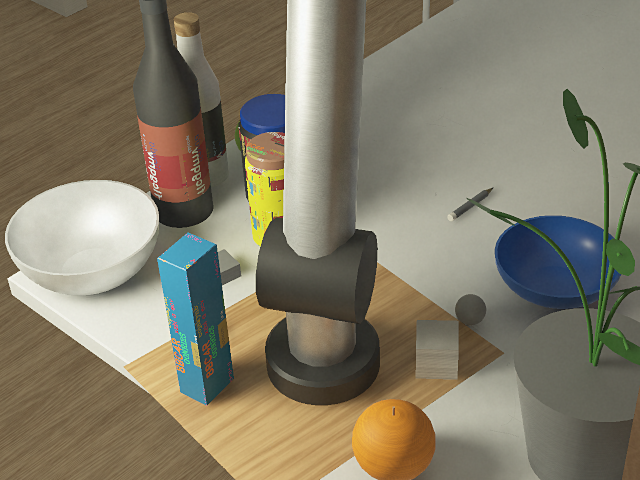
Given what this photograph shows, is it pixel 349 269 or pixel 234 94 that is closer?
pixel 349 269

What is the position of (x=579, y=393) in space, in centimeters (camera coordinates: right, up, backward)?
(23.0, -13.6, -101.9)

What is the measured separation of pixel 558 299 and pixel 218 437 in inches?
15.49

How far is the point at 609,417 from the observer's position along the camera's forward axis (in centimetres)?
99.6

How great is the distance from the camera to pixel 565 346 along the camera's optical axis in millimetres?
1065

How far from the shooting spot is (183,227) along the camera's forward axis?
1439 millimetres

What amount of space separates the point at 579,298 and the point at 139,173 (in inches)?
81.86

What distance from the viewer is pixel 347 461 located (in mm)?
1138

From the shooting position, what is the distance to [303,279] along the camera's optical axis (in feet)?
3.649

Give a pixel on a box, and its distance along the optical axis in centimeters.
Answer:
[196, 317], 112.8 centimeters

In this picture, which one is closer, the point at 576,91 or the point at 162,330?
the point at 162,330

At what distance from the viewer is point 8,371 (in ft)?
8.482

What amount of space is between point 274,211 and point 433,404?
1.014 feet

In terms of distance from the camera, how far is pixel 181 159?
137.6 centimetres

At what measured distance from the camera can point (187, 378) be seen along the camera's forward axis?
1.194 m

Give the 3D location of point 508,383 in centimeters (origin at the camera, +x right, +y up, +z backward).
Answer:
(19.8, -15.1, -121.0)

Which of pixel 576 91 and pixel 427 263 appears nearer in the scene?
pixel 427 263

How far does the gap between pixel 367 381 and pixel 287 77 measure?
337 mm

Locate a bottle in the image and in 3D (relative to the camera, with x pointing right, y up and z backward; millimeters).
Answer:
(171,125), at (-173, 134, -1344)
